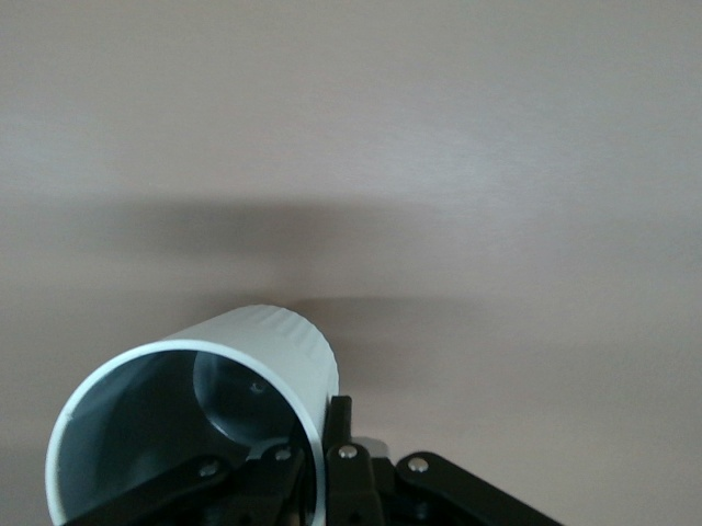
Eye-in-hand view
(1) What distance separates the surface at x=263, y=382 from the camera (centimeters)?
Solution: 22.0 centimeters
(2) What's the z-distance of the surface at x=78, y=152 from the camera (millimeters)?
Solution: 226 millimeters
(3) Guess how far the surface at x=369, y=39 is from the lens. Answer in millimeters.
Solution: 212 millimeters
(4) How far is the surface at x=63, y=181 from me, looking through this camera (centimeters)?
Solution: 22.9 centimeters
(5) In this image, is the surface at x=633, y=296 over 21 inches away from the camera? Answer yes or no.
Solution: No
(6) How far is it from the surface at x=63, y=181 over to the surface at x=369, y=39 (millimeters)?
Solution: 180 millimeters
